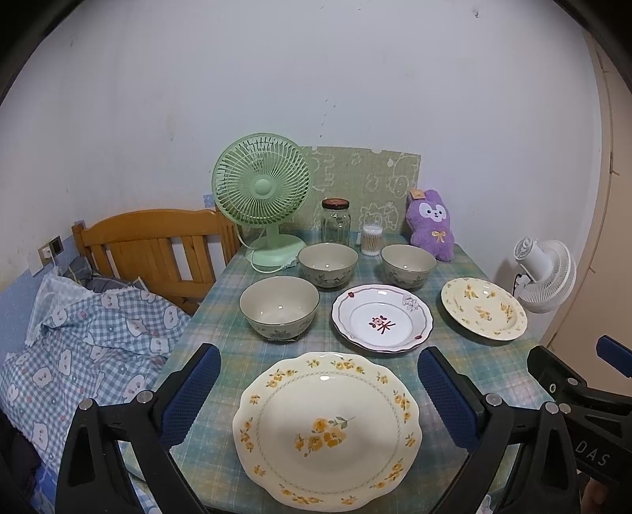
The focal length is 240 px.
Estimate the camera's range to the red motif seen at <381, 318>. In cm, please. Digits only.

42.2

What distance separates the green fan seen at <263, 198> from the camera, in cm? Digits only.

46.8

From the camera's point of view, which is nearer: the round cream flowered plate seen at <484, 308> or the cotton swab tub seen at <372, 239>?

round cream flowered plate

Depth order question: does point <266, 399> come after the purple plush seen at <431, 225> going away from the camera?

No.

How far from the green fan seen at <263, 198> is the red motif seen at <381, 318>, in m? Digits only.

0.329

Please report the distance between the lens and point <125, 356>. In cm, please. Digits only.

52.4

